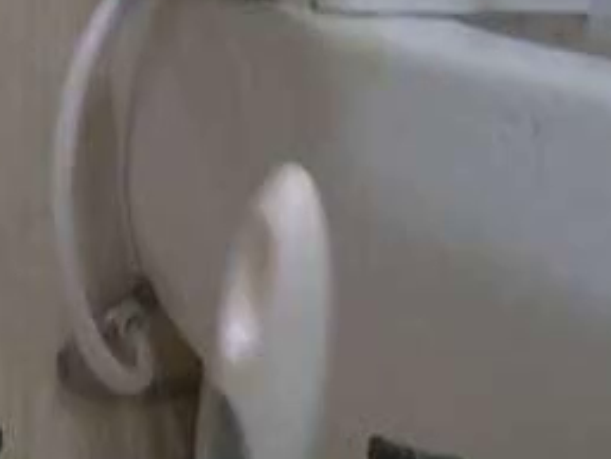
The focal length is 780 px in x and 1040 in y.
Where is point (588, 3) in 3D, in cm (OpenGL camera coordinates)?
(16.2, 10.1, -49.9)

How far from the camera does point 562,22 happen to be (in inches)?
19.42

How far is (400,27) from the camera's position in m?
0.38

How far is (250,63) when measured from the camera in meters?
0.43

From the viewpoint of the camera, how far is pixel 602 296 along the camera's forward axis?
11.38 inches

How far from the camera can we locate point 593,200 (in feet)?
0.95

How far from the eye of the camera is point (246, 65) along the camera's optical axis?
432mm

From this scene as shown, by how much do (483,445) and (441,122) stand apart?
0.321 ft

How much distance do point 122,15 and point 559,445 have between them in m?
0.34

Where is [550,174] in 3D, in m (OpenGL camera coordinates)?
(0.084, 0.015, -0.299)

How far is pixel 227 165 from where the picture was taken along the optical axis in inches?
17.75

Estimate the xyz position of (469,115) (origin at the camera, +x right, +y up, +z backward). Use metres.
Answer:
(0.061, 0.033, -0.322)

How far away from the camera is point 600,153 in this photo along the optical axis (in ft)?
0.94

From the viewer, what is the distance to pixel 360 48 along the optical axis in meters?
0.36
